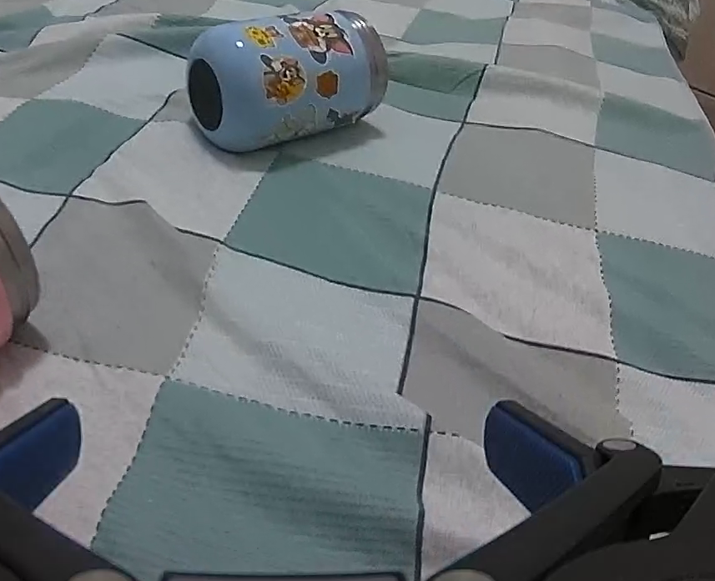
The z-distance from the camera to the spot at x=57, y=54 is 43.6 cm.
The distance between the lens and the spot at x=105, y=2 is 54.7 cm.
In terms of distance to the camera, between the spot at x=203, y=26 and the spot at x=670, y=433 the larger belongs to the spot at x=203, y=26.
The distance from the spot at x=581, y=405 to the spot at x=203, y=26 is 44.0 cm.
